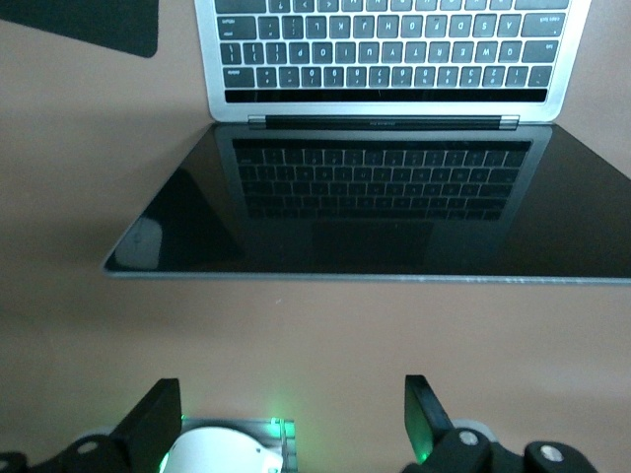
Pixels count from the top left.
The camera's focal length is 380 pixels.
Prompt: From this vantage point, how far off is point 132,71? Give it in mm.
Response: 328

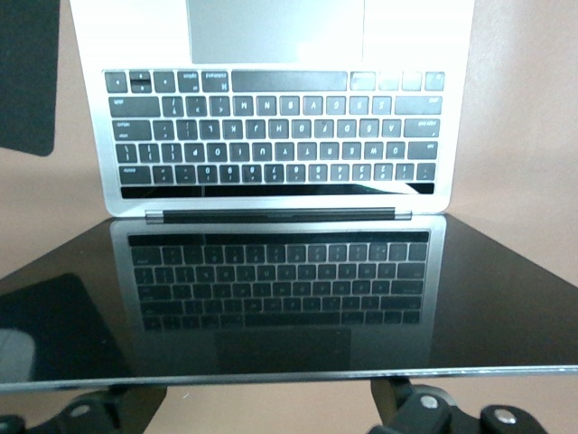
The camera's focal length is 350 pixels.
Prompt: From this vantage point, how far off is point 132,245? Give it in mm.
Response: 249

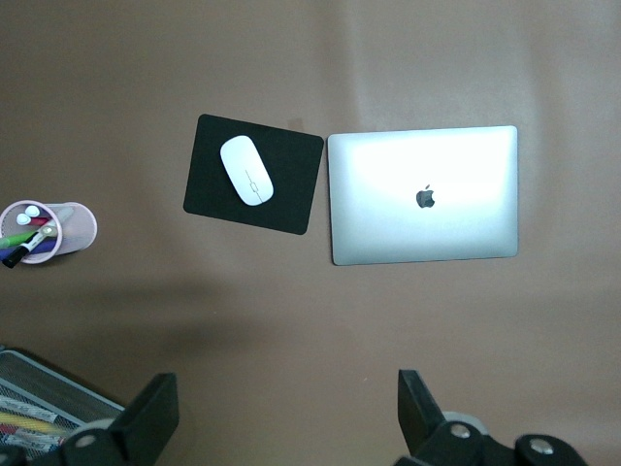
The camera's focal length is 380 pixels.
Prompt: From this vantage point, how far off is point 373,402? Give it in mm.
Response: 646

